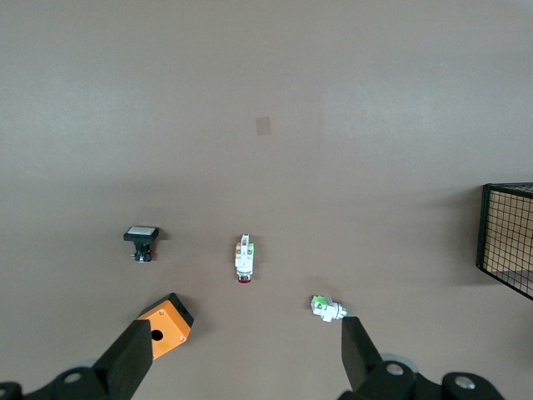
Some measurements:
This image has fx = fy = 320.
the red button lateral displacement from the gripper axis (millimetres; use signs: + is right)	-32
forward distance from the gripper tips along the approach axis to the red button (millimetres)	379
